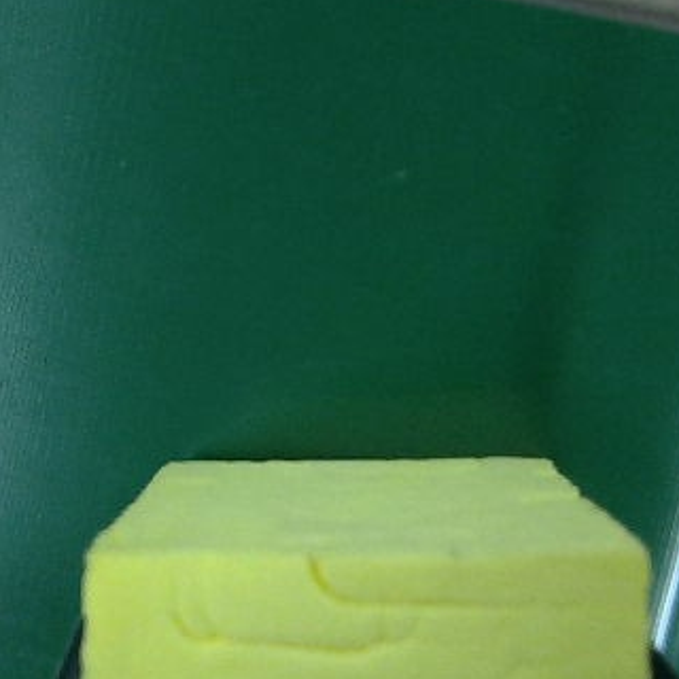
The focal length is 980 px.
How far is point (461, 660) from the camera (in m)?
0.113
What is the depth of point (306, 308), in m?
0.164
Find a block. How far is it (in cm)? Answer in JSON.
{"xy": [372, 646], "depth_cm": 11.3}
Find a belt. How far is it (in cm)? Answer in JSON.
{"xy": [122, 283], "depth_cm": 16.7}
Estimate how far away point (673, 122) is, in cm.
15.7
